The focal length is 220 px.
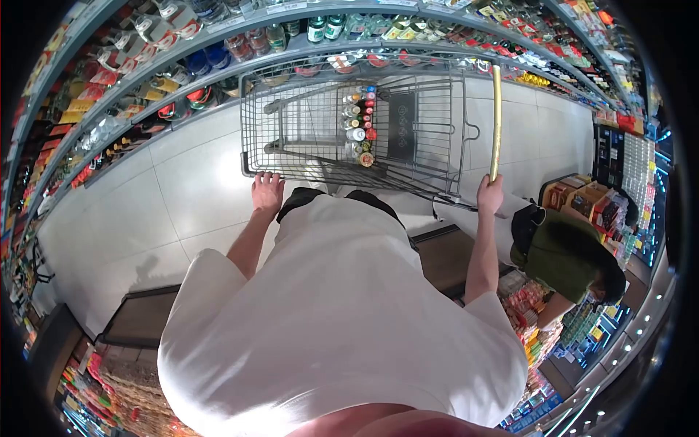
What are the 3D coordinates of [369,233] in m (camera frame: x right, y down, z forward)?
(0.059, 0.026, 0.453)

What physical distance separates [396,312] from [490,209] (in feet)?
1.618

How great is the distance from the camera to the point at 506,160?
1.452m

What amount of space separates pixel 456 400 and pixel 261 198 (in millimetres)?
643

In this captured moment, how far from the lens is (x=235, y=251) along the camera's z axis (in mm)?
436

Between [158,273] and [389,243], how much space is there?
189.0 cm

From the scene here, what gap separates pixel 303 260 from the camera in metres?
0.310

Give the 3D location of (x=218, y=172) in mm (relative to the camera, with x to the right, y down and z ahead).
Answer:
(-771, -308, 1248)

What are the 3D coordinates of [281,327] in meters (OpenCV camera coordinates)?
(-0.056, 0.102, 0.193)

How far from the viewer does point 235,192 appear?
1.299 meters

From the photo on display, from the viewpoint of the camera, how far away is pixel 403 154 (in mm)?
850

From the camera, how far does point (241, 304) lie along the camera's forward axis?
0.708 feet

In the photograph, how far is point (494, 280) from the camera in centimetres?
41.0

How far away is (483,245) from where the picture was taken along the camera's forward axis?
478 mm

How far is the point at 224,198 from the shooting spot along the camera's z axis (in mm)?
1293

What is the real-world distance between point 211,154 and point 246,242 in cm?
106.0

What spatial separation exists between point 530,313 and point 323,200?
1159mm
